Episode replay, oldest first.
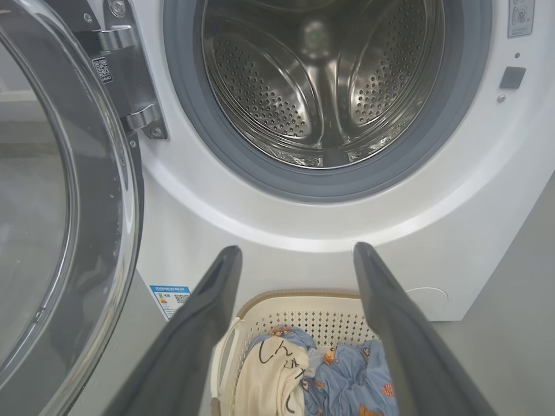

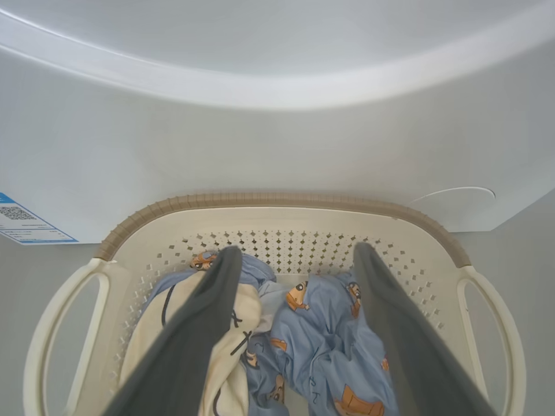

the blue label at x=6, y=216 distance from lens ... 28 cm.
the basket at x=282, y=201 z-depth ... 24 cm.
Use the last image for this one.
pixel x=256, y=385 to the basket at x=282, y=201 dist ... 15 cm.
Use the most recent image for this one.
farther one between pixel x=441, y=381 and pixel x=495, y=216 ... Pixel x=495, y=216.
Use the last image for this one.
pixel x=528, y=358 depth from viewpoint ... 29 cm.
